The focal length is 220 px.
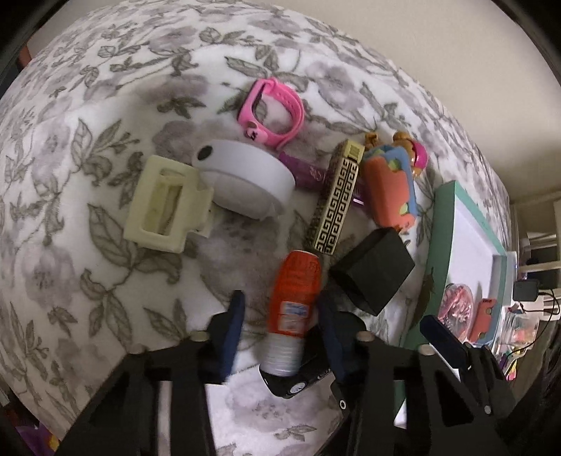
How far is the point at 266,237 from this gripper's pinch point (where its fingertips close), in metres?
0.041

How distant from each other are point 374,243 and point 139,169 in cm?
17.4

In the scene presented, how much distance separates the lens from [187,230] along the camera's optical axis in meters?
0.113

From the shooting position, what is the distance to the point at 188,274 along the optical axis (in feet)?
0.421

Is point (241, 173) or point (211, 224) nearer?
point (241, 173)

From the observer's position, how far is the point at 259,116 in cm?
15.5

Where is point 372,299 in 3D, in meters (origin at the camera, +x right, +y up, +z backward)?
(0.060, -0.038, -0.127)

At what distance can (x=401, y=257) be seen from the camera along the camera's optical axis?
0.135 meters

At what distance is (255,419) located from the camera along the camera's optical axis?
124 mm

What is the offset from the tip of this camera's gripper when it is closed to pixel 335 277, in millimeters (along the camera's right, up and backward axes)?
(40, 9, -18)

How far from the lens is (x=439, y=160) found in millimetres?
214

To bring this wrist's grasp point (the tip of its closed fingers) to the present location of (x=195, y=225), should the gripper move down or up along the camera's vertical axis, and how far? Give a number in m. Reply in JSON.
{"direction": "up", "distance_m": 0.043}

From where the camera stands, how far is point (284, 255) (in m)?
0.146

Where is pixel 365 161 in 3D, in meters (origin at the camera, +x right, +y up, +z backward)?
(0.058, 0.054, -0.131)

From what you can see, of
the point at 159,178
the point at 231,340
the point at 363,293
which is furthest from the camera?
the point at 363,293

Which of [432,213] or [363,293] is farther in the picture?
[432,213]

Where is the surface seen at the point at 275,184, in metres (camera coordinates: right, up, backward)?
(-0.002, 0.029, -0.109)

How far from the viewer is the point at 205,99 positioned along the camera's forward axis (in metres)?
0.144

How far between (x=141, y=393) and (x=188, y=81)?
22.0 cm

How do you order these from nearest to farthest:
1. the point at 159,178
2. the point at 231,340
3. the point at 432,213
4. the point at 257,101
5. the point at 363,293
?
the point at 231,340, the point at 159,178, the point at 363,293, the point at 257,101, the point at 432,213

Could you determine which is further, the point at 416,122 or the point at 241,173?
the point at 416,122

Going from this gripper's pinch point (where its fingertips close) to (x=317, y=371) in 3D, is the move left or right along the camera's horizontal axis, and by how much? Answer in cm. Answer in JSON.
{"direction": "right", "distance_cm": 2.3}

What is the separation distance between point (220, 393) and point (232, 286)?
0.264 feet

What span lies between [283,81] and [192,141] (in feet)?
0.351

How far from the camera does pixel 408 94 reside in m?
0.222

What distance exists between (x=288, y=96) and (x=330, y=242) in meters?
0.126

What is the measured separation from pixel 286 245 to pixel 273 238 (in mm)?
11
